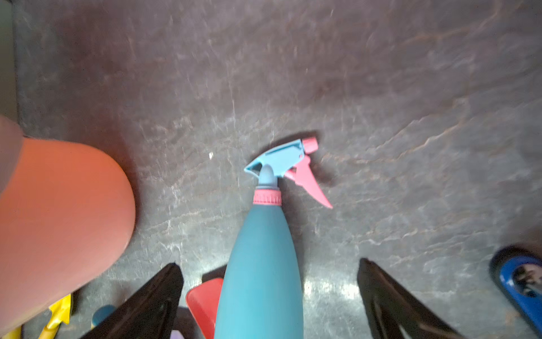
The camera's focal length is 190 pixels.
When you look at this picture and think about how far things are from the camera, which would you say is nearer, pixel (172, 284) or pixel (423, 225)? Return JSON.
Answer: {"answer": "pixel (172, 284)"}
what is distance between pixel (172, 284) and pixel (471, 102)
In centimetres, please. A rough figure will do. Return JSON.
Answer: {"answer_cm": 28}
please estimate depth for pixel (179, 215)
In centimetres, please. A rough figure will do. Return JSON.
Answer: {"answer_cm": 26}
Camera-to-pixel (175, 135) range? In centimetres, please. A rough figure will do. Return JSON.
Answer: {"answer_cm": 26}
